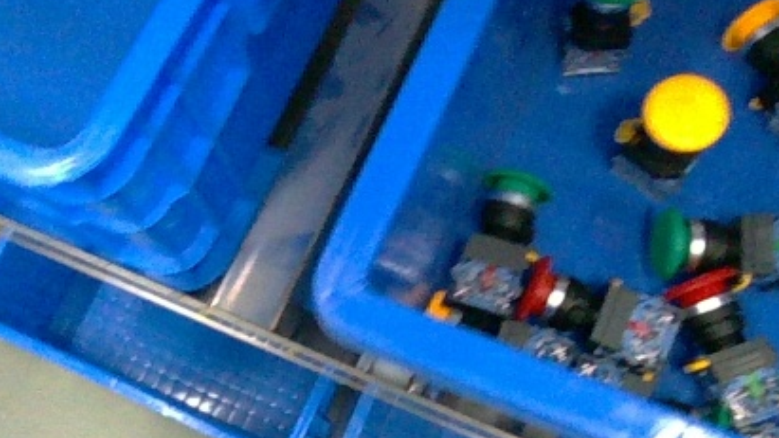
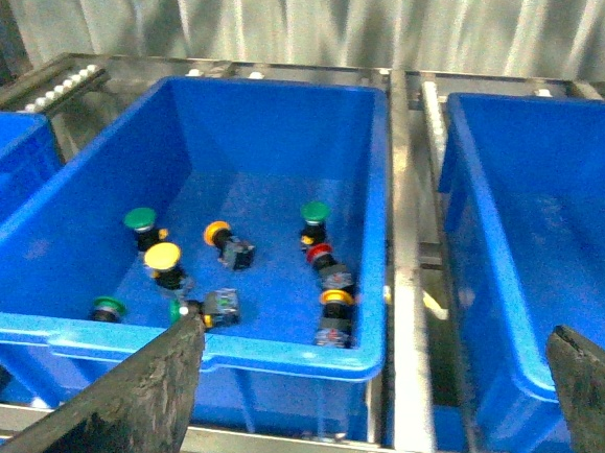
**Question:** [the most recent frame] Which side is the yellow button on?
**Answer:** left

